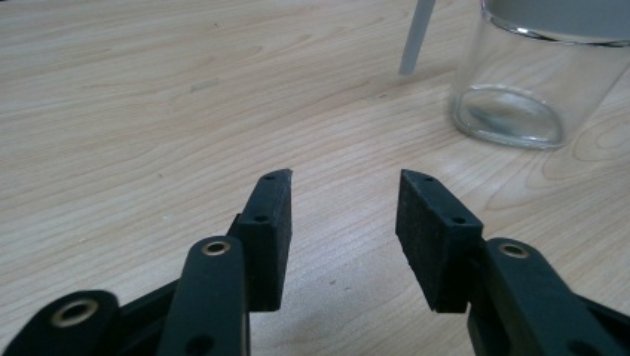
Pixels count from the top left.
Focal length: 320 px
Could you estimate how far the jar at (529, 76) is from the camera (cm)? 24.4
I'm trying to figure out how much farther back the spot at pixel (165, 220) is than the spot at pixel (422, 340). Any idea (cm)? 2.7
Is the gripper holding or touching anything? No, there is nothing between its fingers.
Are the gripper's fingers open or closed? Open
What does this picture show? A black two-fingered gripper is over a light wood-grain surface, with a clear glass container and part of a grey object near the top right.
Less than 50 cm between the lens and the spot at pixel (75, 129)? Yes.
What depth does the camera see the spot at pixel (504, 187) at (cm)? 25.4
